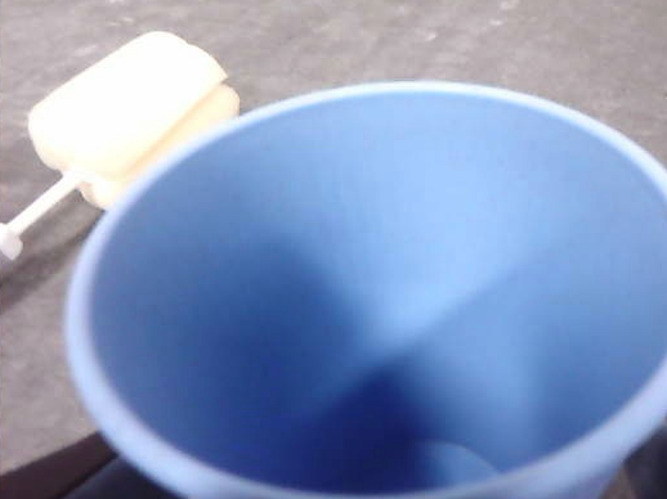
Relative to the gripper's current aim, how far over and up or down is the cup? 0.6 centimetres left and 1.3 centimetres up
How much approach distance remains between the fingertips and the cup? 1.1 centimetres
